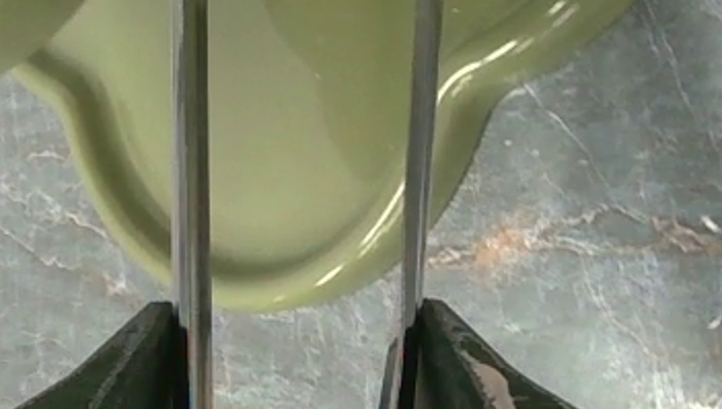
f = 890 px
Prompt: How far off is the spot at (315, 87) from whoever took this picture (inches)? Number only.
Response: 9.6

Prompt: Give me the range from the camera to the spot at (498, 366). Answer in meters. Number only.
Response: 0.112

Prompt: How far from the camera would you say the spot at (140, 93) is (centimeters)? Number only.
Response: 29.5

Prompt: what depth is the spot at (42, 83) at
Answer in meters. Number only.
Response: 0.313

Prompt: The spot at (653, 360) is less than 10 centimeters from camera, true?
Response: No

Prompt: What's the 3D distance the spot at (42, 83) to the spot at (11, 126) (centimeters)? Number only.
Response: 5.5

